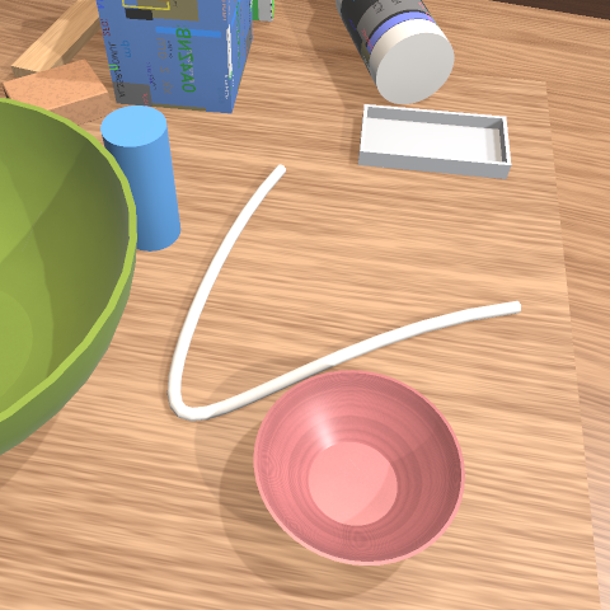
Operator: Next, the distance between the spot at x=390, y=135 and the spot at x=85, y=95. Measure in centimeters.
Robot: 18.6
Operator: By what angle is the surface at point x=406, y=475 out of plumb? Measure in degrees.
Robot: 51
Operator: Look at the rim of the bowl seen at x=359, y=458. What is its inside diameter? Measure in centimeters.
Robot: 7.8
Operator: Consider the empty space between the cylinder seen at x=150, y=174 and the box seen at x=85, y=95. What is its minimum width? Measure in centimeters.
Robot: 9.0
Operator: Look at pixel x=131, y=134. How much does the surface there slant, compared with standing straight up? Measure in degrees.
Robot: 90
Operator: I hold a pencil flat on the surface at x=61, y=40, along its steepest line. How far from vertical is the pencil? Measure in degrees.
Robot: 90
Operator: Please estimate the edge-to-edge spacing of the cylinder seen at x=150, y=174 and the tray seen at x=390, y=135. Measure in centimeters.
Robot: 11.2
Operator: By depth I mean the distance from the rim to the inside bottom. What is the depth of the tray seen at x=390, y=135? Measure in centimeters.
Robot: 0.8
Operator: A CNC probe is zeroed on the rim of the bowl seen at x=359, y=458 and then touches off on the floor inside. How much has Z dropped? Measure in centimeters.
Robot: 2.2
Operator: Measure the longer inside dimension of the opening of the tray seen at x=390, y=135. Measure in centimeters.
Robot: 8.1
